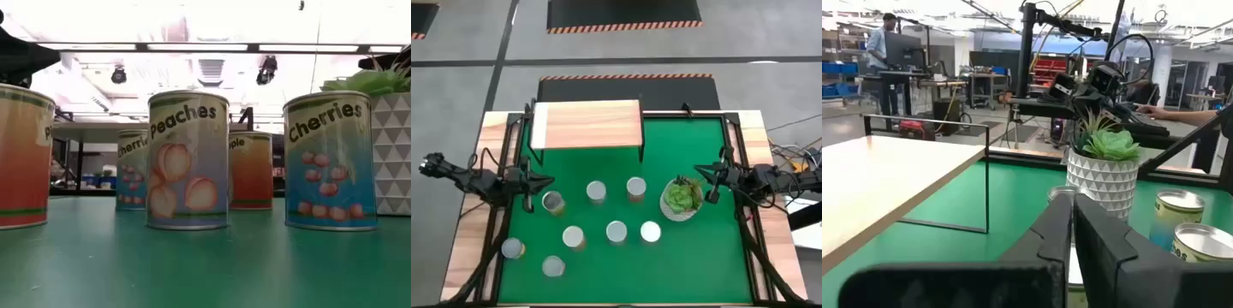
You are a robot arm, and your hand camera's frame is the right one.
> Tell me how far into the scene the person at [880, 43] sits, measured from the camera. I need it in feet.
13.9ft
> What's the distance between the person at [880, 43] and the surface at [1219, 31]? I need it in feet.
16.9ft
> From this vantage point, how far off is the surface at [862, 204]? I need it in feet.
0.8ft
> Looking at this photo, what's the depth of the surface at [860, 164]? I need it in feet.
1.1ft
> Estimate the camera's range to the surface at [992, 250]. I need it in feet.
1.4ft
> How far away does the surface at [944, 75] sit from the point where this was shot? I need it in feet.
15.9ft
